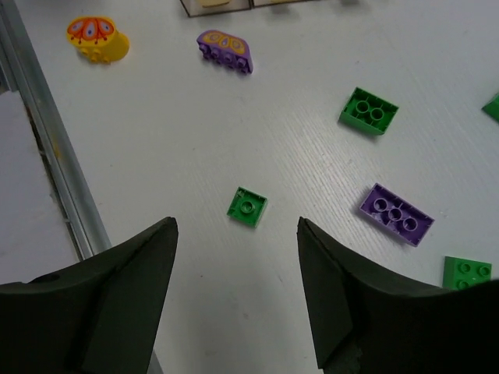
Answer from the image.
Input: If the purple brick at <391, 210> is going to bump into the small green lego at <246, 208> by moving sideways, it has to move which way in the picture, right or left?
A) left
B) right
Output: A
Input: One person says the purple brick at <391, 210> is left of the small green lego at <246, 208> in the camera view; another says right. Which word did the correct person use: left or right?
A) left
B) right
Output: B
